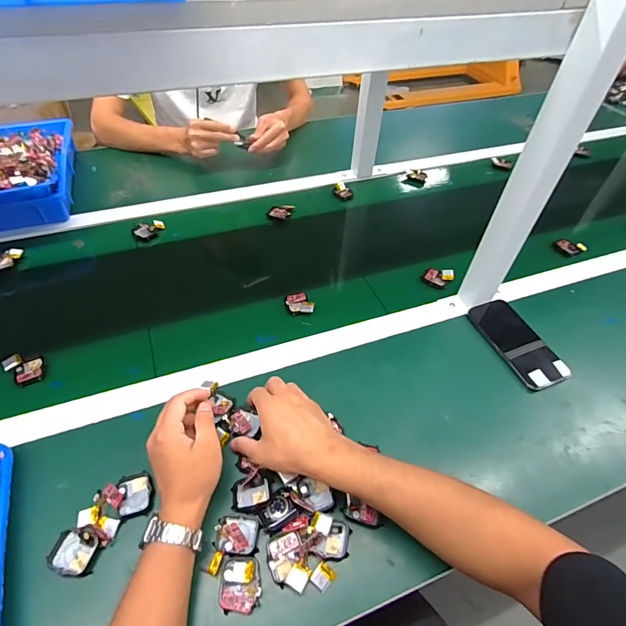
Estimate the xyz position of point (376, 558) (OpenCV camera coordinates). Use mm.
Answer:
(67, 259, 414)

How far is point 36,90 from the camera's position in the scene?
27.4 centimetres

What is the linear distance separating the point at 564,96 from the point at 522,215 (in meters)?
0.143

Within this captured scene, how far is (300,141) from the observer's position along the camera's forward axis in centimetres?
110.2

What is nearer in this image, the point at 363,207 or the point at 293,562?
the point at 293,562

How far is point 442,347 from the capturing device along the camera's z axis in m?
0.588

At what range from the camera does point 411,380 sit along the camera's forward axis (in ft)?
1.820

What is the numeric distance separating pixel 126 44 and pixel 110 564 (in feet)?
1.549

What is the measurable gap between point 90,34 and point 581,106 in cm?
45.2

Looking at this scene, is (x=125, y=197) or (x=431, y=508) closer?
(x=431, y=508)

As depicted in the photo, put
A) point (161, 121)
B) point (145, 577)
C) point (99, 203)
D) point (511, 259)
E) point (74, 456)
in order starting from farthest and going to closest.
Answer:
point (161, 121)
point (99, 203)
point (511, 259)
point (74, 456)
point (145, 577)

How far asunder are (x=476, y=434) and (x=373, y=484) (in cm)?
19.9

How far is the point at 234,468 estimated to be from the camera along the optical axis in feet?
1.529

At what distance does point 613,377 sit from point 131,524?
66.8cm

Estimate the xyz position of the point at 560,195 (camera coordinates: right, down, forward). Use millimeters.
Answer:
(1002, -476, 1587)

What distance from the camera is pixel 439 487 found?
38.4 centimetres

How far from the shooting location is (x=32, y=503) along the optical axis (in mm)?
423

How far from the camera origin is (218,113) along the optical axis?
104.8 cm

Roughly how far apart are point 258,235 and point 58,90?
99.9 centimetres

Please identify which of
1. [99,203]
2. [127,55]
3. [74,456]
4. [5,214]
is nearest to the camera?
[127,55]

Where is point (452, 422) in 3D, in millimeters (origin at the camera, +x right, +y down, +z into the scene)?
(184, 144, 519)

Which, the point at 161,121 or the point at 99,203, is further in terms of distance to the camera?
the point at 161,121

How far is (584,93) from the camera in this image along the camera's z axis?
399 millimetres
